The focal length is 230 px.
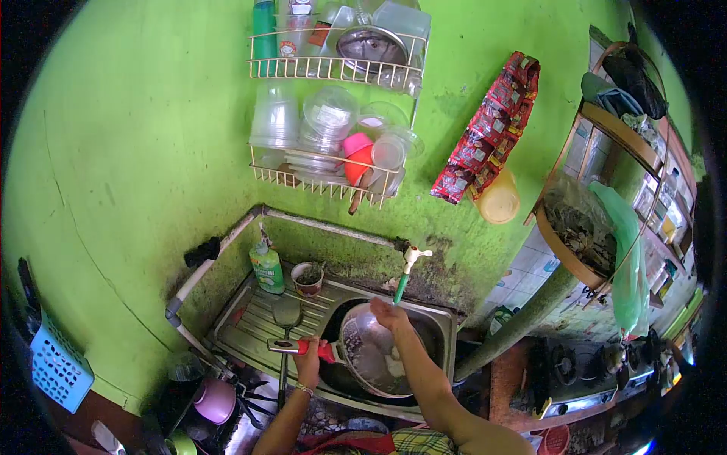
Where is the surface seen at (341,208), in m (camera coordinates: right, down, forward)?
(-0.043, -0.071, 0.632)

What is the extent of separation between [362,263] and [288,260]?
321mm

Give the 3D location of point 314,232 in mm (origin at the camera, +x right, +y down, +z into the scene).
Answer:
(-135, -7, 721)

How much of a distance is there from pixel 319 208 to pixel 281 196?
131mm

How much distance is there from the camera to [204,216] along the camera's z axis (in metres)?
0.492

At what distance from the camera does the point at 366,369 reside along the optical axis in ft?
2.099

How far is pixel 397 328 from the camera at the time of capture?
52.9cm

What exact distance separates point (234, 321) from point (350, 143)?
631 millimetres

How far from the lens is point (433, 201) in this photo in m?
0.541

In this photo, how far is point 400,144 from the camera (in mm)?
393

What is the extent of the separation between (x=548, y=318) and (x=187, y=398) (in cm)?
142.3

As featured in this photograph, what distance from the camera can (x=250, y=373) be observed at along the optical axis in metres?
0.817

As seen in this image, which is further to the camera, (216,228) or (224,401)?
(216,228)

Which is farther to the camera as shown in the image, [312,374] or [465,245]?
[465,245]

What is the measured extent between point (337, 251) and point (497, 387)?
87.7 cm

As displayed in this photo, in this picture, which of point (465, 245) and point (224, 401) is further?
point (465, 245)

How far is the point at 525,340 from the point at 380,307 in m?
0.934

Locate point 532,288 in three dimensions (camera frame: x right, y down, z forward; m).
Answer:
(0.696, 0.216, 0.713)

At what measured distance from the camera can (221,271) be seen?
61.3 centimetres

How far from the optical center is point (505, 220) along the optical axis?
419mm

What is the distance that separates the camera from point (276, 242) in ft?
2.658
